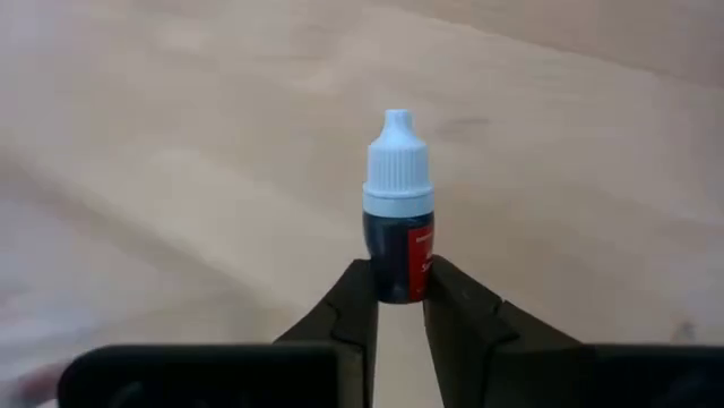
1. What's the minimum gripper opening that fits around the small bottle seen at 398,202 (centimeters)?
1.8 cm
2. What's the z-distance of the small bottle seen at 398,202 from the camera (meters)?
0.091 m
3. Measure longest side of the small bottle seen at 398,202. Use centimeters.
5.0 cm
